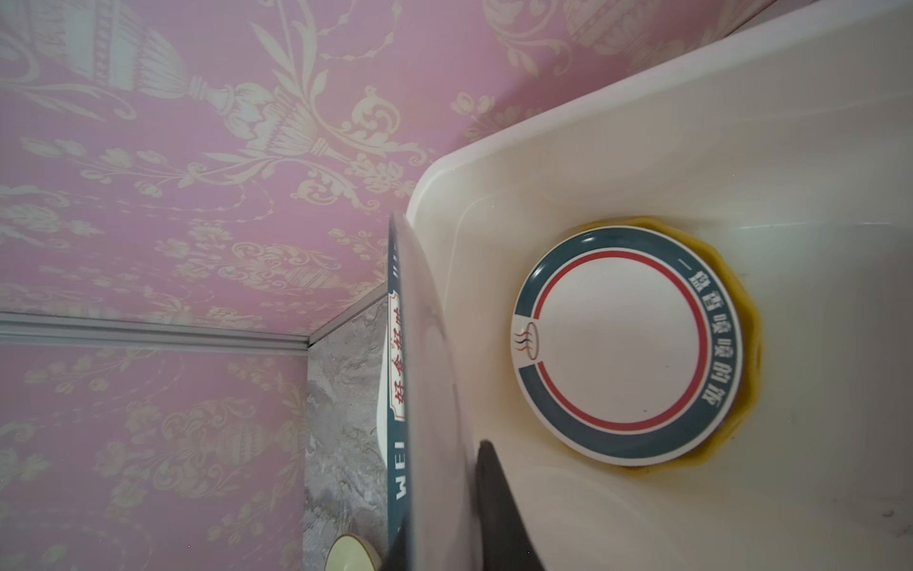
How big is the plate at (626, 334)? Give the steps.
Physical span: about 17.6 cm
Opposite edges: (546, 426), (707, 265)
Span in pixels = sqrt((707 - 546)^2 + (426 - 265)^2) = 228 px
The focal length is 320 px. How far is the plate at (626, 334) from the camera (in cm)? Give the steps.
Distance = focal length * physical span / span in pixels = 320 * 17.6 / 228 = 24.7 cm
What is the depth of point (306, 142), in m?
0.333
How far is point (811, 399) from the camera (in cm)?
21.9
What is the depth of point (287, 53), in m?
0.258
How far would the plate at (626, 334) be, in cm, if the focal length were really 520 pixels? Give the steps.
Distance = focal length * physical span / span in pixels = 520 * 17.6 / 228 = 40.1 cm
